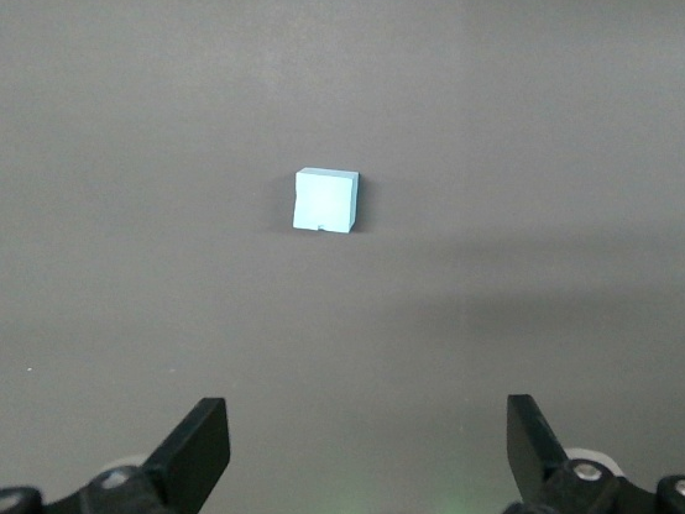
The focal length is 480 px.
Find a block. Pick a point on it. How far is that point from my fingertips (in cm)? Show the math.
Where the fingertips would meet: at (369, 427), depth ~ 16.4 cm
Block: at (325, 206), depth ~ 50.5 cm
Forward = object depth - fingertip depth = 50.5 - 16.4 = 34.1 cm
Right of the fingertips ~ -6.7 cm
Down from the fingertips ~ -10.4 cm
Distance = sqrt(forward**2 + right**2 + down**2) = sqrt(34.1**2 + (-6.7)**2 + (-10.4)**2) = 36.3 cm
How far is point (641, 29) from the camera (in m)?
0.515
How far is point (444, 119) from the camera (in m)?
0.540
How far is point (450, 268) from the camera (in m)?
0.580
